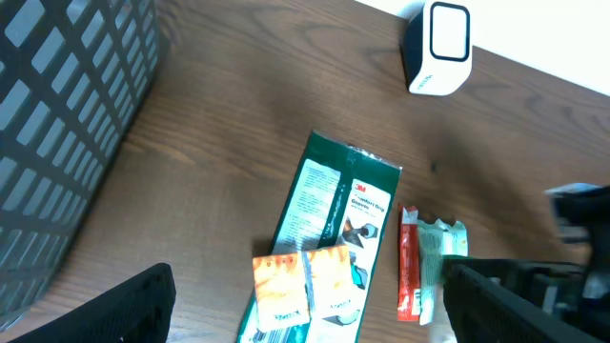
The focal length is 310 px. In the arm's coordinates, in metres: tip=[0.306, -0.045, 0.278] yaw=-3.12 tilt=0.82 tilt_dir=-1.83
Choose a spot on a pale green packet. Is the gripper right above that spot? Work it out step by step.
Pale green packet: pixel (443, 238)
Going straight down, the gripper lands at: (235, 276)
Offset right in the picture ≈ 0.267 m
Offset up in the picture ≈ 0.051 m
Picture right, in the arm's axes = (cos(yaw), sin(yaw)) = (cos(-3.12), sin(-3.12)) = (-1.000, -0.022)
Picture up, in the arm's axes = (-sin(yaw), cos(yaw)) = (0.022, -1.000)
Move = offset right · picture right + offset up · picture up = 0.267 · (-1.000, -0.022) + 0.051 · (0.022, -1.000) = (-0.266, -0.057) m
Target = tip + move = (0.306, -0.045) + (-0.266, -0.057) = (0.040, -0.102) m
Length of the move = √((-0.266)² + (-0.057)²) = 0.272 m
Lined up (within 0.02 m)? 0.272 ≥ 0.02, so no
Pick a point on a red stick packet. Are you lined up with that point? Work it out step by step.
Red stick packet: pixel (410, 306)
Going straight down, the gripper lands at: (235, 276)
Offset right in the picture ≈ 0.222 m
Offset up in the picture ≈ -0.034 m
Picture right, in the arm's axes = (cos(yaw), sin(yaw)) = (cos(-3.12), sin(-3.12)) = (-1.000, -0.022)
Picture up, in the arm's axes = (-sin(yaw), cos(yaw)) = (0.022, -1.000)
Move = offset right · picture right + offset up · picture up = 0.222 · (-1.000, -0.022) + (-0.034) · (0.022, -1.000) = (-0.223, 0.029) m
Target = tip + move = (0.306, -0.045) + (-0.223, 0.029) = (0.083, -0.016) m
Length of the move = √((-0.223)² + 0.029²) = 0.225 m
Lined up (within 0.02 m)? 0.225 ≥ 0.02, so no
